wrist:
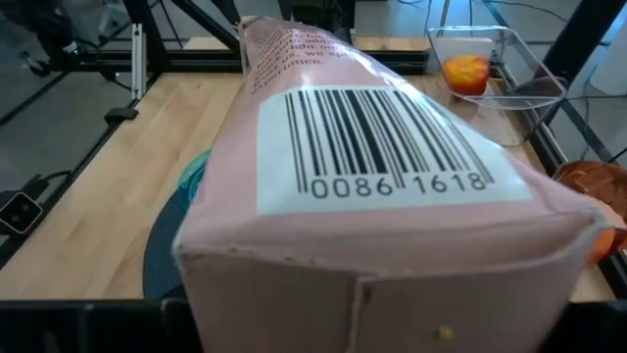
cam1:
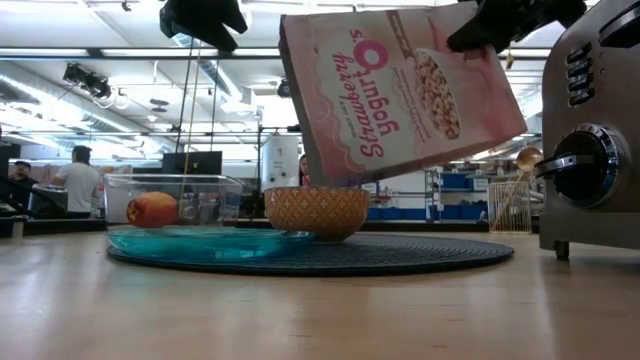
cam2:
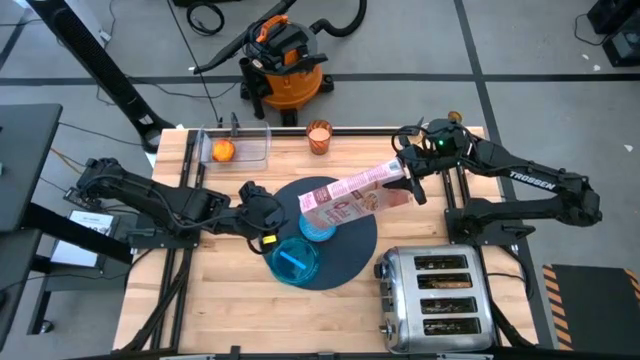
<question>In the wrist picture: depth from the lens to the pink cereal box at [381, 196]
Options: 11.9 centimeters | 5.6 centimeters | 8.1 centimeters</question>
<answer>5.6 centimeters</answer>
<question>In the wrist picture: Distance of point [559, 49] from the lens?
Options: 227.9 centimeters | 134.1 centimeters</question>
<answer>134.1 centimeters</answer>
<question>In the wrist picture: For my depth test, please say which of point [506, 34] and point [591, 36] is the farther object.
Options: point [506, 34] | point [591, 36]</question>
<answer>point [591, 36]</answer>
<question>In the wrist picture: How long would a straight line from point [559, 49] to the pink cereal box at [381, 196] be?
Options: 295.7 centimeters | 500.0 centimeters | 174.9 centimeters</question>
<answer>174.9 centimeters</answer>
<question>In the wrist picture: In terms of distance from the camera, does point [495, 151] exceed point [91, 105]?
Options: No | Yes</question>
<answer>No</answer>
